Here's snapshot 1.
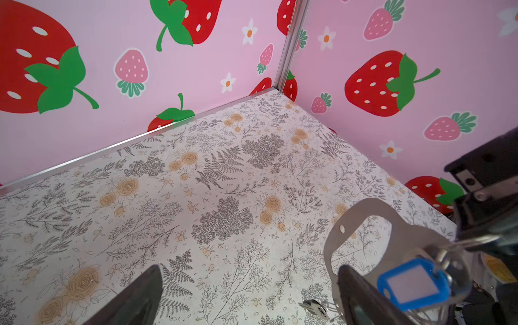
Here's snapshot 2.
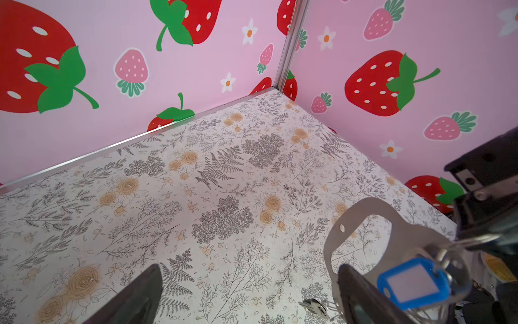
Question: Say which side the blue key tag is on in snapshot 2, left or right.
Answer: Right.

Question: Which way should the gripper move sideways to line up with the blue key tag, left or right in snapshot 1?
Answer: Right.

